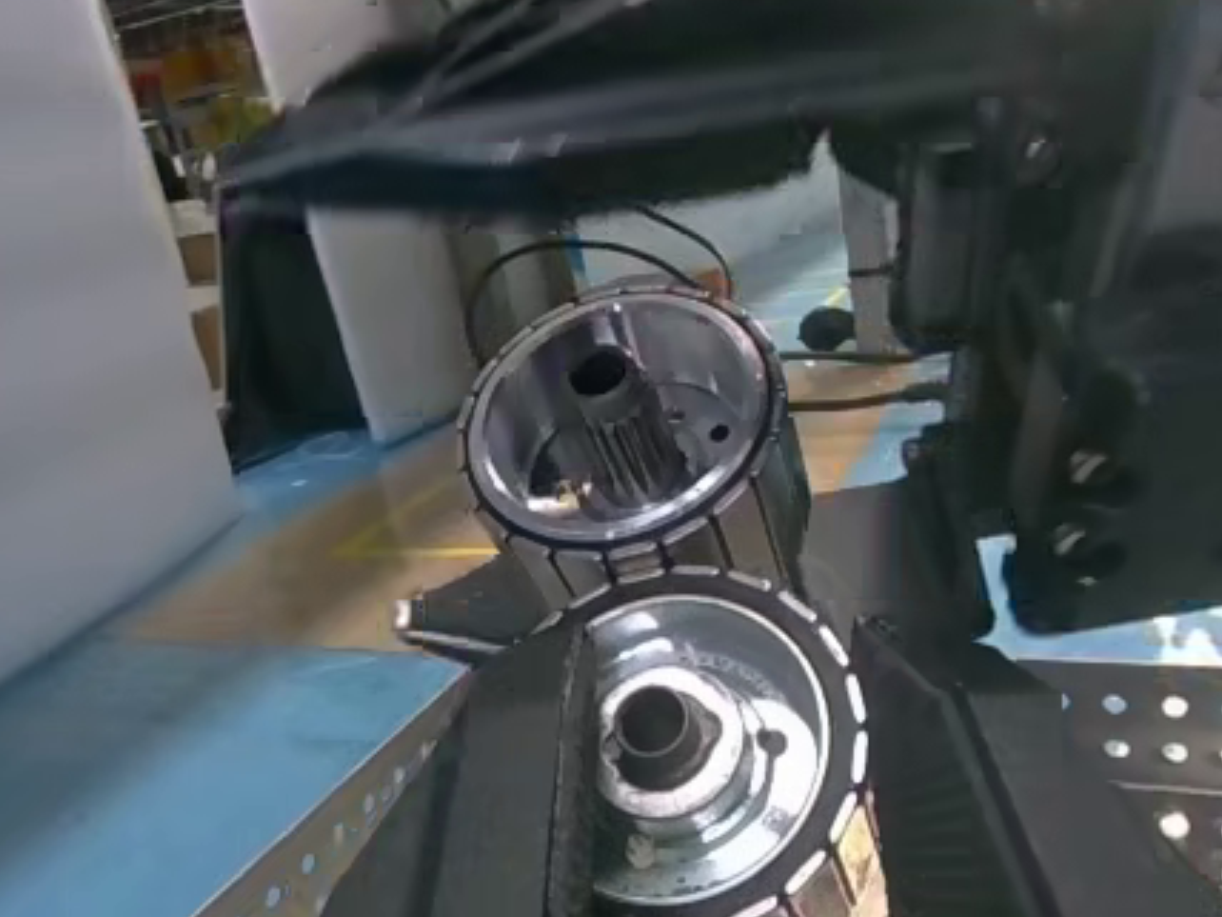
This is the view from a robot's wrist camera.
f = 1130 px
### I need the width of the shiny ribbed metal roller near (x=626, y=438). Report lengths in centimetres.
3.3 centimeters

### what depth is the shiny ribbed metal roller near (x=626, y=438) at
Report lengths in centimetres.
10.8 centimeters

